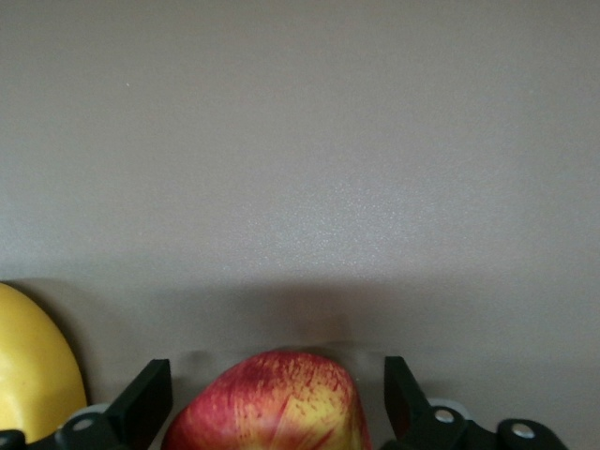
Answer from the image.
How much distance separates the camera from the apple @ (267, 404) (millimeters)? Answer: It's 114 mm away.
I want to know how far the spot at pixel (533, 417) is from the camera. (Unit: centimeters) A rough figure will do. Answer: It's 15 cm away.
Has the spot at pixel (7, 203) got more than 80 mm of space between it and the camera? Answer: Yep.
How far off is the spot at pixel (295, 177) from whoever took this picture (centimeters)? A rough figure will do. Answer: It's 17 cm away.
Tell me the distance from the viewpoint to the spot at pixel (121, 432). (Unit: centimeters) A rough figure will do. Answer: The depth is 11 cm.
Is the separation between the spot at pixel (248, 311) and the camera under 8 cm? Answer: Nope.
